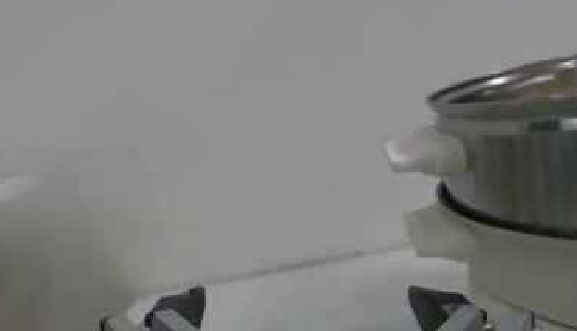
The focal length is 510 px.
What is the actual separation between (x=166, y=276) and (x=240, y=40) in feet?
1.141

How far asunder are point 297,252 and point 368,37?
0.305 metres

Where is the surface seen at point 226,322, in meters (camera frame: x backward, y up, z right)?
(-0.585, -0.182, -0.072)

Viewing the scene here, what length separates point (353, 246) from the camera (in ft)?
2.318

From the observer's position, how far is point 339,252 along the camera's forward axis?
0.709 meters

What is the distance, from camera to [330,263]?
2.277ft

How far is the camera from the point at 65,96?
69.0cm

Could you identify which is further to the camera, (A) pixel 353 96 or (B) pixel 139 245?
(B) pixel 139 245

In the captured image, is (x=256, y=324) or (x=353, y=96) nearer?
(x=256, y=324)

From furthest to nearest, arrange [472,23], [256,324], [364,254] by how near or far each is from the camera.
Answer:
[364,254]
[472,23]
[256,324]

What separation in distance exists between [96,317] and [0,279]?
15.5cm

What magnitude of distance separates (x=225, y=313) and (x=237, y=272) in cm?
11.1

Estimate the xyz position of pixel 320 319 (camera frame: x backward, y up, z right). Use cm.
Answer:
(-54.8, -16.7, 3.5)

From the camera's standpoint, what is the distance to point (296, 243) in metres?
0.711

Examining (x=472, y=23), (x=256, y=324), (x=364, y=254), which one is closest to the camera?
(x=256, y=324)

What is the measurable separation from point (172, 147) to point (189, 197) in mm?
72

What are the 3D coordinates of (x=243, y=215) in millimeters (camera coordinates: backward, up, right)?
(-707, -70, -63)

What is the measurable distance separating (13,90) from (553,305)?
27.20 inches

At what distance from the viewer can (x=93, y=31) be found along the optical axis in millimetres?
672

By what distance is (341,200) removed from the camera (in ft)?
2.282

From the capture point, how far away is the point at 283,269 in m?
0.710

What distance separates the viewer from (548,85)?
18.01 inches
